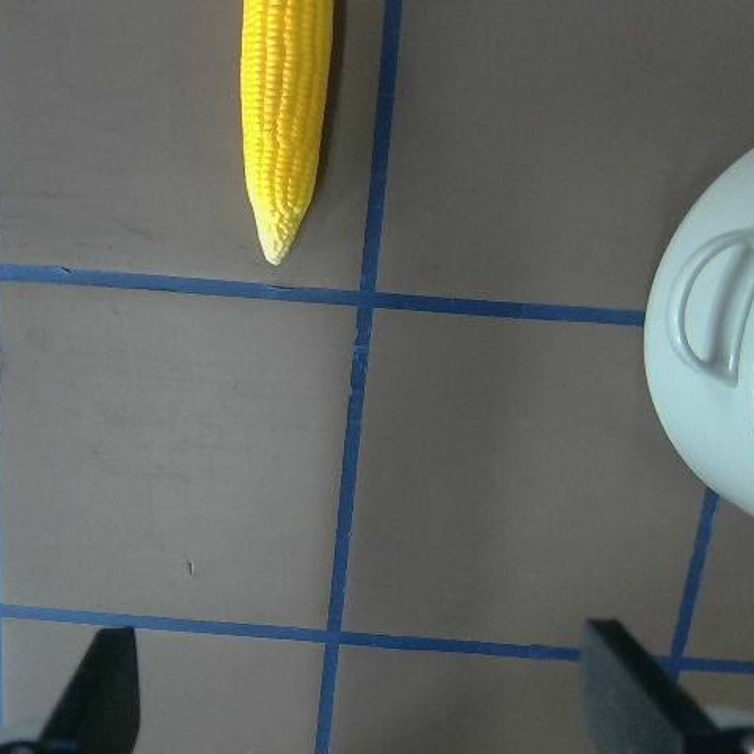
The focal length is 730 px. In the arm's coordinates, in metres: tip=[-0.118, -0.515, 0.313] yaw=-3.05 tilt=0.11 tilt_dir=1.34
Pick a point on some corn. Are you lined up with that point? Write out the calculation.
Corn: at (288, 110)
Where the gripper would land: (333, 367)
Offset right in the image ≈ -0.025 m
Offset up in the image ≈ 0.149 m
Image right, in the arm's axes = (cos(yaw), sin(yaw)) = (cos(-3.05), sin(-3.05)) = (-0.996, -0.091)
Image up, in the arm's axes = (-sin(yaw), cos(yaw)) = (0.091, -0.996)
Move = offset right * image right + offset up * image up = -0.025 * (-0.996, -0.091) + 0.149 * (0.091, -0.996) = (0.038, -0.146) m
Target = tip + move = (-0.118, -0.515) + (0.038, -0.146) = (-0.080, -0.661) m
Length of the move = sqrt(0.038^2 + (-0.146)^2) = 0.151 m
Lined up (within 0.02 m)? 0.151 >= 0.02, so no
